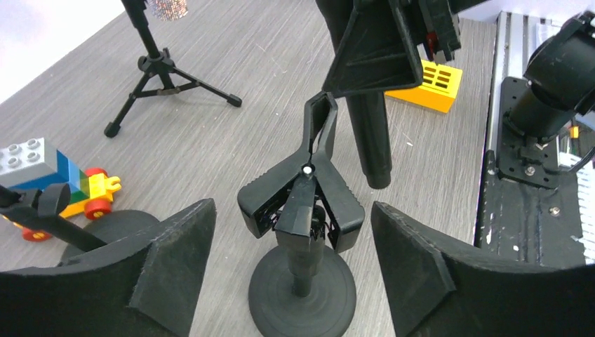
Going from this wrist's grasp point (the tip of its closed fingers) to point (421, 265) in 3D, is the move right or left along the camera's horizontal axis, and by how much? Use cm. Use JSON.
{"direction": "right", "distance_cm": 4.0}

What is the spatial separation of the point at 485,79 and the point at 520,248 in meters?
0.287

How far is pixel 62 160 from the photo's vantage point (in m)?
0.313

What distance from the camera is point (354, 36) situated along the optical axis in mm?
200

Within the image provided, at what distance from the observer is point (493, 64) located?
512mm

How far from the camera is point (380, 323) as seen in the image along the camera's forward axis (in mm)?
296

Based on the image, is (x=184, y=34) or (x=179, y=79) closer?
(x=179, y=79)

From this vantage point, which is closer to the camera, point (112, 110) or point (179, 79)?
point (112, 110)

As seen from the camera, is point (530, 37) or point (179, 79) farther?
point (530, 37)

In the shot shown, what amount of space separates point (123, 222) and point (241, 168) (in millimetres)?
150

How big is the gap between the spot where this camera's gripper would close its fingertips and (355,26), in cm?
12.5

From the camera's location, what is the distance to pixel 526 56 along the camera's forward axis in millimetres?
515

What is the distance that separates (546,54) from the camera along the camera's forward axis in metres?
0.326

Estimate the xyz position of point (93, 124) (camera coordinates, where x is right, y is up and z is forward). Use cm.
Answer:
(-29.9, 6.6, 44.1)

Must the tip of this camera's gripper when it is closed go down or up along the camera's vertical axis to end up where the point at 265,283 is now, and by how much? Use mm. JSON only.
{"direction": "down", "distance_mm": 96}

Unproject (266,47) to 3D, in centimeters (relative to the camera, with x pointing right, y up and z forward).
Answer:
(-5.5, 21.7, 53.7)

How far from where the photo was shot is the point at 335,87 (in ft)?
0.765

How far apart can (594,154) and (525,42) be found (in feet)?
0.870

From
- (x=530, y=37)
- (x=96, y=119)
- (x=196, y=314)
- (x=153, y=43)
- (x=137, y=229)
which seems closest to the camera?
(x=196, y=314)

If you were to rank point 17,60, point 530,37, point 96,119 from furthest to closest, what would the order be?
point 530,37 > point 17,60 > point 96,119

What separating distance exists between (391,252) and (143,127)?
0.421 m

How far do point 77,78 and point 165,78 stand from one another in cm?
18.4

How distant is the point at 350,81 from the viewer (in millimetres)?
226

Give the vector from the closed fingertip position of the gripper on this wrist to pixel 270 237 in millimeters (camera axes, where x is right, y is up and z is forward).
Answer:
(-28, -59, 197)

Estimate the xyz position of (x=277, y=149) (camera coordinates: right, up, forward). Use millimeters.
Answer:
(-27, 27, 414)

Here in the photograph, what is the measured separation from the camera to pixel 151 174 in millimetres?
393

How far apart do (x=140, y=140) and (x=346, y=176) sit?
291mm
